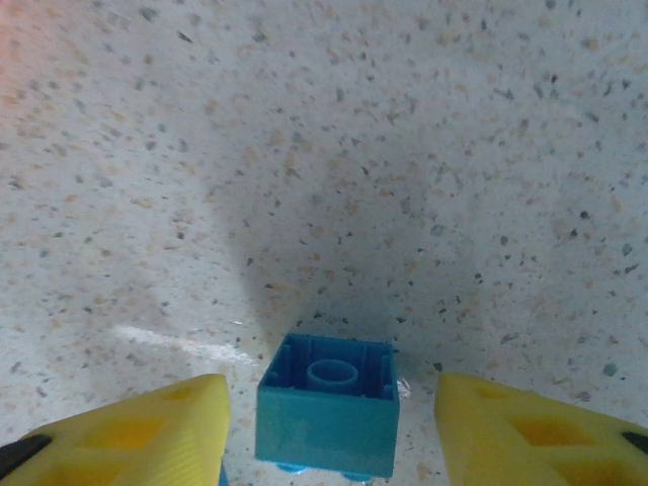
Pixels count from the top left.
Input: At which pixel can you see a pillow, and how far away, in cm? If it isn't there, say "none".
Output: none
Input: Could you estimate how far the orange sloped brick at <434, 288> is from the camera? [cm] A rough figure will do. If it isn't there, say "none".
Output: none
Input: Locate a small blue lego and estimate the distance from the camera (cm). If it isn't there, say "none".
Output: <326, 405>, 9 cm
